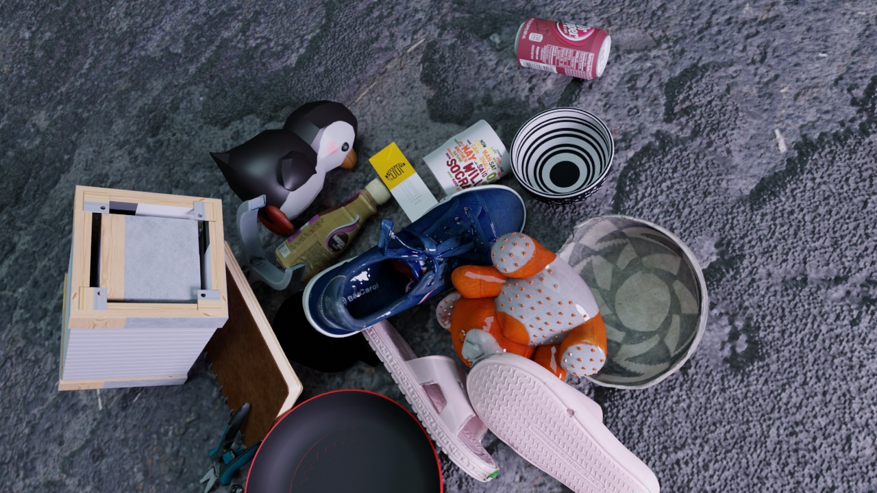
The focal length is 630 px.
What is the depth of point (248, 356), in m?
0.749
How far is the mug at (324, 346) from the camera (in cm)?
74.5
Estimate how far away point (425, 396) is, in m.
0.666
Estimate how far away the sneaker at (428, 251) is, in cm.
68.7
